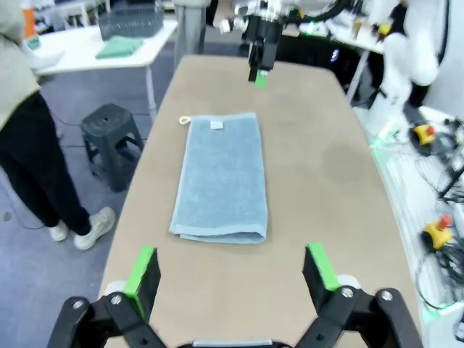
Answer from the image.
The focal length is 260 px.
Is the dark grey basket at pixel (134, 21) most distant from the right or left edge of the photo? right
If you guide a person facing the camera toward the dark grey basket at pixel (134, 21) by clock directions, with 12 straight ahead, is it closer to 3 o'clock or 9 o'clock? 3 o'clock
